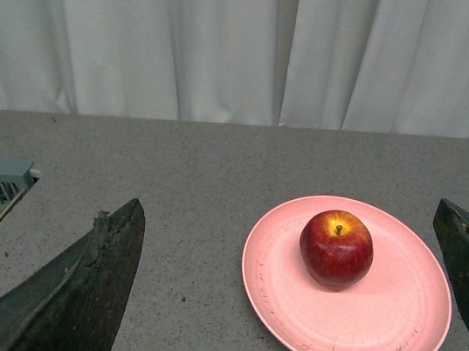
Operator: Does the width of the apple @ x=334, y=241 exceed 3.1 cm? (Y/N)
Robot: Y
